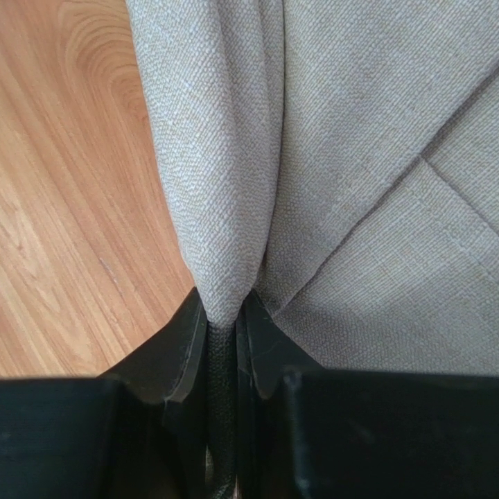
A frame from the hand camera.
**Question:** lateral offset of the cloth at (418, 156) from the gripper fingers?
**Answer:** Right by 0.055 meters.

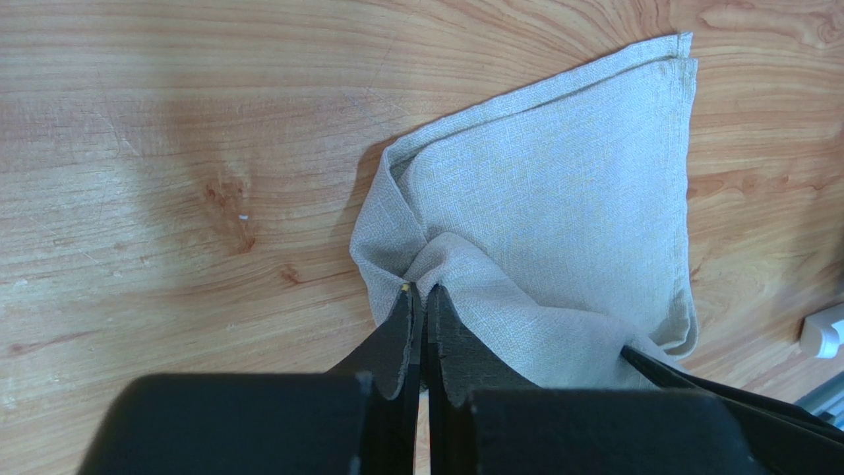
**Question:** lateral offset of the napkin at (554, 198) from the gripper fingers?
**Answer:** Right by 0.059 meters.

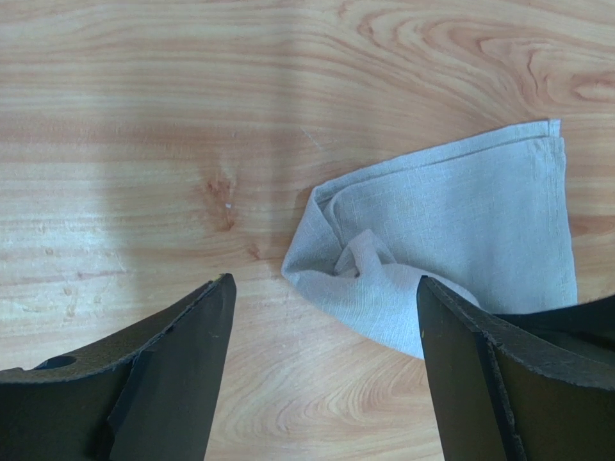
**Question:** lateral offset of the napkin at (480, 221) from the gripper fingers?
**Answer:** Right by 0.095 meters.

